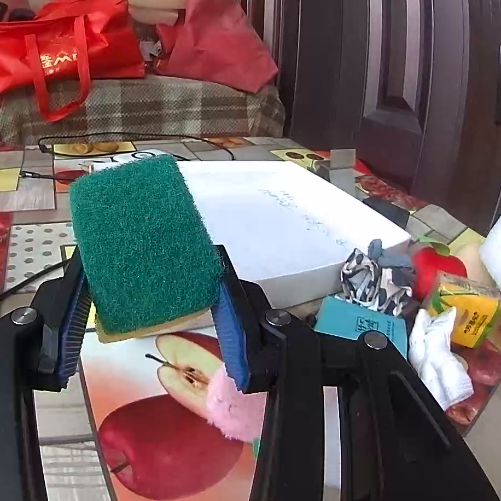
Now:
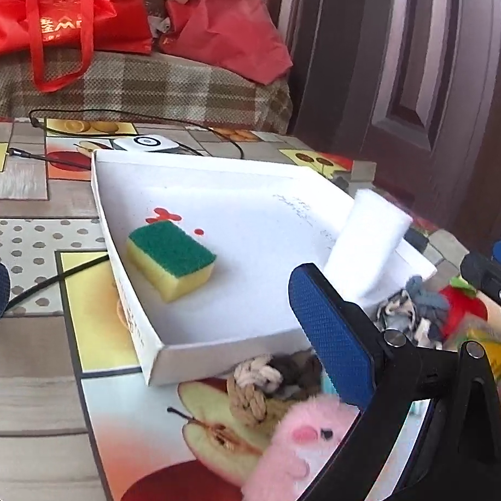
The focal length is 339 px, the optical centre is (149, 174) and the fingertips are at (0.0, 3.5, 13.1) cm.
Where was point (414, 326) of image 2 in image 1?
[373, 281]
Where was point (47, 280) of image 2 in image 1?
[53, 266]
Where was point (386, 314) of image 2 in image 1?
[345, 273]
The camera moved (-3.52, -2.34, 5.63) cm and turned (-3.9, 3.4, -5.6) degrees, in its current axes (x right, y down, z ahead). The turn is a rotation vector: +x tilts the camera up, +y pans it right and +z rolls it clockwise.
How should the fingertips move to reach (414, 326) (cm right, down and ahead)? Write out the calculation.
Match in image 1: (373, 281)
Lens distortion: too large to triangulate
Depth ≈ 16.2 cm
Right of the camera ≈ 18.4 cm
Down from the camera ≈ 10.5 cm
From the fingertips = (right, down, depth) − fingertips = (18.4, 10.5, 16.2) − (0.0, 3.5, 13.1) = (18.4, 7.0, 3.1) cm
Is that point where the fingertips would close? no
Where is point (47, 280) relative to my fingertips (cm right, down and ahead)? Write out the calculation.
Match in image 1: (53, 266)
Lens distortion: small
Corrected for the turn = (53, 266) rotated by (3.9, -3.4, 5.6) degrees = (25, 232)
Shift in y = 232 − 280 = -48 px
Pixels from centre = 232 − 174 = 58 px
Depth = (focal length × move down − pixels from centre × move ahead) ÷ shift = (339 × (-2.34) − 58 × 5.63) ÷ (-48) = (-793.26 − 326.54) ÷ (-48) = -1119.8 ÷ (-48) = 23.3 cm
Right of the camera ≈ -7.5 cm
Down from the camera ≈ 7.8 cm
From the fingertips = (right, down, depth) − fingertips = (-7.5, 7.8, 23.3) − (0.0, 3.5, 13.1) = (-7.5, 4.3, 10.2) cm
Is that point where the fingertips would close? no
